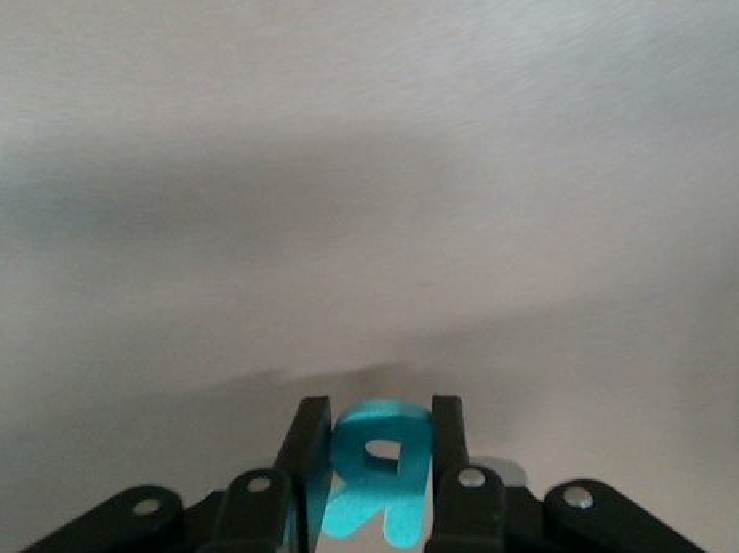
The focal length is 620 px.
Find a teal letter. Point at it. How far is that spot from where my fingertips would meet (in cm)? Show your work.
Where the fingertips would meet: at (380, 427), depth ≈ 16.4 cm
Teal letter: at (376, 483), depth ≈ 14.8 cm
Forward = object depth - fingertip depth = 14.8 - 16.4 = -1.6 cm
Right of the fingertips ≈ 0.0 cm
Down from the fingertips ≈ 0.8 cm
Distance = √(forward² + right² + down²) = √((-1.6)² + 0.0² + 0.8²) = 1.8 cm
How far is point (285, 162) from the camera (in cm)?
18.0
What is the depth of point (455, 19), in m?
0.18
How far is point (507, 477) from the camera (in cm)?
19.9
